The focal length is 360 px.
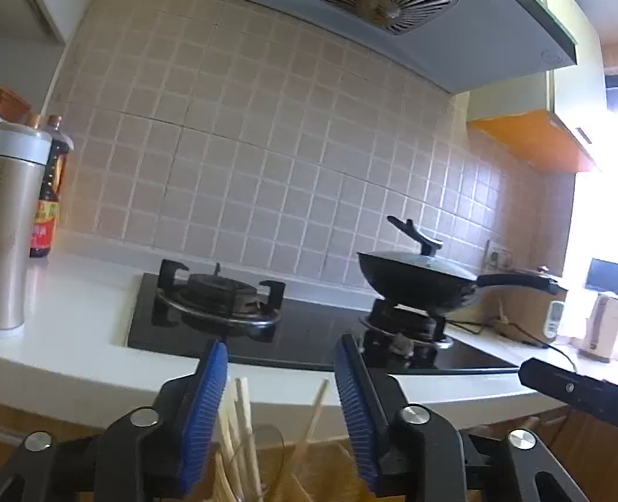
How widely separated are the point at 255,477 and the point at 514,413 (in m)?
0.532

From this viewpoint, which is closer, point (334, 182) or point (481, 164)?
point (334, 182)

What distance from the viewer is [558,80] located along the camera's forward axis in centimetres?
83.3

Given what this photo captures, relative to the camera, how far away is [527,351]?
2.876ft

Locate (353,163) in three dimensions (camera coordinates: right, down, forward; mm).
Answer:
(129, -247, 1003)

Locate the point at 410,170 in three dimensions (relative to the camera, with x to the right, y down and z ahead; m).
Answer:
(0.315, -0.249, 1.081)

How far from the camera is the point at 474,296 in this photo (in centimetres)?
70.1

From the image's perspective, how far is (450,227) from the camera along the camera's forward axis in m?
1.171

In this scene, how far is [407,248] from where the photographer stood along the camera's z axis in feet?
3.638

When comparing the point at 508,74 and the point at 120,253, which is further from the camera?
the point at 508,74

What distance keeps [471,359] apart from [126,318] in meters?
0.620

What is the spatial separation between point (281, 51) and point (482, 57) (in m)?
0.571

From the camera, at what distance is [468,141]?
1.169 m

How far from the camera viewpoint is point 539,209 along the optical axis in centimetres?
137.5

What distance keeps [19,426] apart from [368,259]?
67.7cm

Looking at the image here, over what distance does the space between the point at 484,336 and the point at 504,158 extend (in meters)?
0.715

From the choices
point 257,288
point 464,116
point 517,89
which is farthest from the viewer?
point 464,116

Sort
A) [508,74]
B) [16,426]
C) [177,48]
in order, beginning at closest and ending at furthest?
[16,426], [177,48], [508,74]

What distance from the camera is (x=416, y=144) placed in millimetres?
1079

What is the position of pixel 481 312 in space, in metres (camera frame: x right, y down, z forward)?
(0.649, 0.226, 1.246)

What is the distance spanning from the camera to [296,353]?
478mm

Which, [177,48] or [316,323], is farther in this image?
[177,48]

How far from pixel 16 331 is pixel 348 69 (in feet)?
3.300
